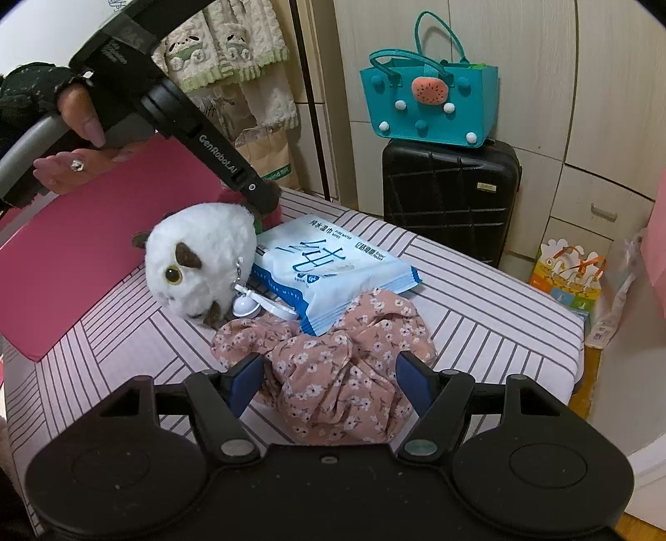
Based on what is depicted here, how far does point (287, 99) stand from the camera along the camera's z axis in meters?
1.08

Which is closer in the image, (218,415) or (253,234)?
(218,415)

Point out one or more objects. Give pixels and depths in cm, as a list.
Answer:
- teal bag [429, 104]: 60.3 cm
- black suitcase [450, 200]: 71.3 cm
- crumpled pink floral cloth [333, 375]: 12.5 cm
- white round plush [200, 258]: 17.0 cm
- pink box [75, 250]: 20.8 cm
- small gift bag [570, 271]: 72.9 cm

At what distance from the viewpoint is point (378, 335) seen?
0.490 feet

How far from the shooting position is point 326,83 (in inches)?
39.54

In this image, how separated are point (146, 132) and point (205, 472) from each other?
0.667 feet

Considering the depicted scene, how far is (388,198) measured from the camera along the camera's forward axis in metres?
0.81

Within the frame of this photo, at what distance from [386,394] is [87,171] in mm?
214

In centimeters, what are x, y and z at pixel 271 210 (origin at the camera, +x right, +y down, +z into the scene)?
(-4.3, -6.0, 22.8)

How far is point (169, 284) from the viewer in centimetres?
16.9

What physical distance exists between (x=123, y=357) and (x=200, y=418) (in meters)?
0.18

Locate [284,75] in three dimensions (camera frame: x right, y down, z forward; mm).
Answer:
(-173, -842, 1004)

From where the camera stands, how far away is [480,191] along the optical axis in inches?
25.72

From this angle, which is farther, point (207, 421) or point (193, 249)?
point (193, 249)

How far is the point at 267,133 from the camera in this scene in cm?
109.1

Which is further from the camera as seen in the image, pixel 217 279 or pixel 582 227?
pixel 582 227

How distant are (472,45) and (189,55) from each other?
832mm

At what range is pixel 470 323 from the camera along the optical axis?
0.605ft
